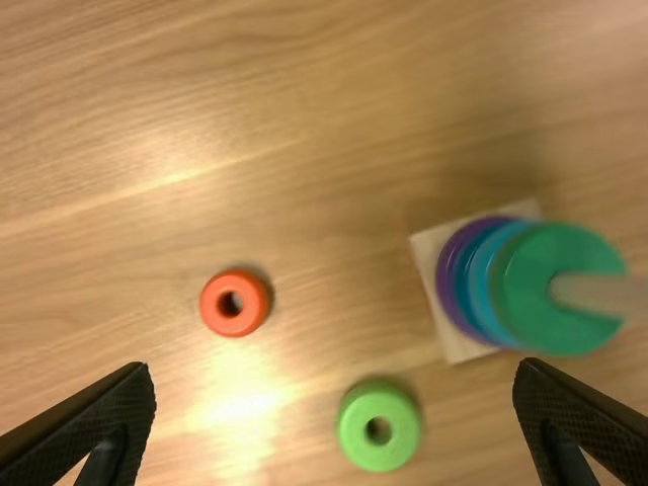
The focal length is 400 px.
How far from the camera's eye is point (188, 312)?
0.881 ft

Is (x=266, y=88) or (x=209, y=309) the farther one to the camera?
(x=266, y=88)

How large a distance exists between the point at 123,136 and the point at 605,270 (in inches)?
11.71

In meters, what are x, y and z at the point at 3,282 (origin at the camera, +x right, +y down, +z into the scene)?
(-0.226, 0.029, 0.273)

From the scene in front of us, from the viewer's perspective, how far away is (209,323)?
0.249m

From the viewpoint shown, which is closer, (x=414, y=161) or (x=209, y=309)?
(x=209, y=309)

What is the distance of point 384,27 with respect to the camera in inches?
10.87

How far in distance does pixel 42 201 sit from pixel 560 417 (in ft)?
1.062

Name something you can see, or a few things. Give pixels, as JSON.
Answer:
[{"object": "orange ring", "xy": [235, 302]}, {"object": "purple ring", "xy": [446, 274]}]

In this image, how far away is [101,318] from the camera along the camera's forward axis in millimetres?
270

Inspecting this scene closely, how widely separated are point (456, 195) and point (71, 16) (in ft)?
0.991

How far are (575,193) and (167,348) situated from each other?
29.6 centimetres

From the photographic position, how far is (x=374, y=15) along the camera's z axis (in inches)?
10.90

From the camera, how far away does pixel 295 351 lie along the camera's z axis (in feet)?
0.869

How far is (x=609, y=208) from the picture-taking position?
0.266 metres

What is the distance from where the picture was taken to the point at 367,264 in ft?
0.877

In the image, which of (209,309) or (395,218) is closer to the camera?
(209,309)

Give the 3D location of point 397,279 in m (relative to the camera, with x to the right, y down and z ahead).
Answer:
(0.047, 0.026, 0.266)
